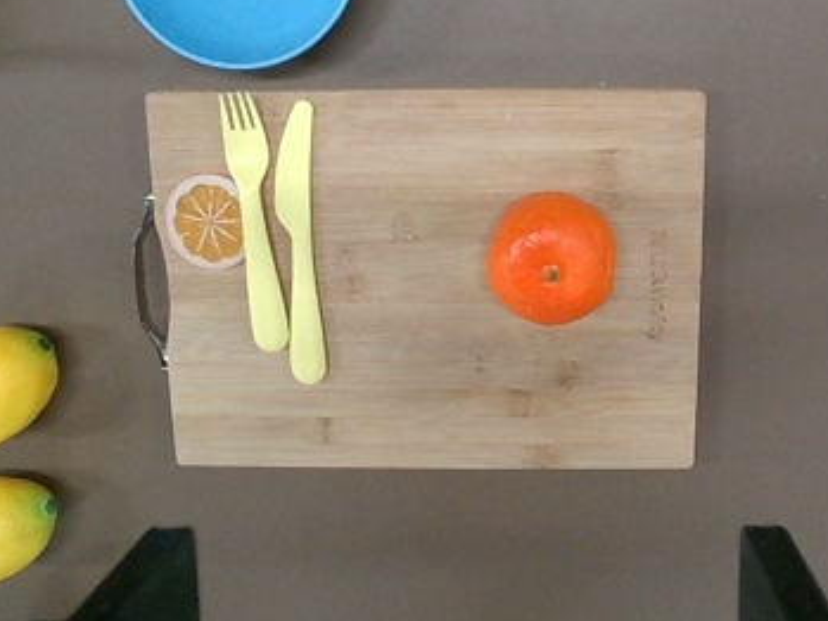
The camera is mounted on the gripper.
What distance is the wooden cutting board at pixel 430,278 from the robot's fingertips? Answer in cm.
39.8 centimetres
